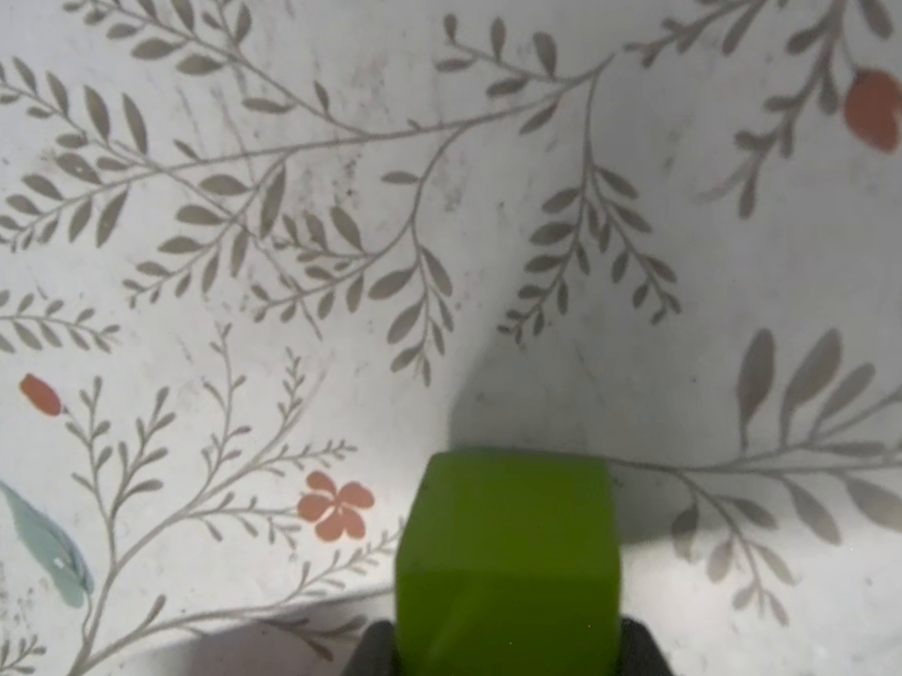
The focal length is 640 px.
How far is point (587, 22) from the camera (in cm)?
9.4
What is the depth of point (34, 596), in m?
0.14
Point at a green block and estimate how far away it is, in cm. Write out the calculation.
Pixel: (508, 555)
Edges: (401, 665), (615, 665)
Apparent size = 615 - 401 = 214 px
True size: about 2.7 cm
Distance from the camera = focal length * true size / apparent size = 640 * 2.7 / 214 = 8.1 cm
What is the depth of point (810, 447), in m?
0.10
